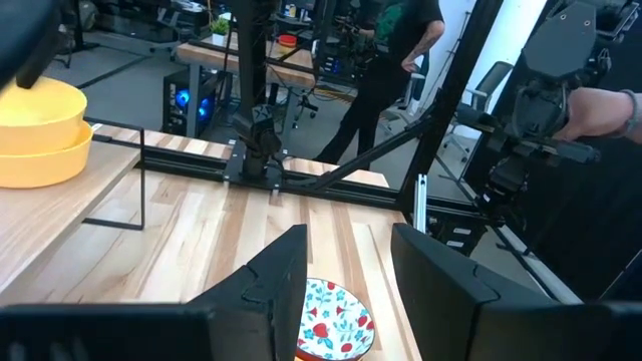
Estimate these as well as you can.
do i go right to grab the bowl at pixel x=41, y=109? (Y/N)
N.
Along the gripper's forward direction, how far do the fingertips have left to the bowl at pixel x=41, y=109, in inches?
11.2 inches.
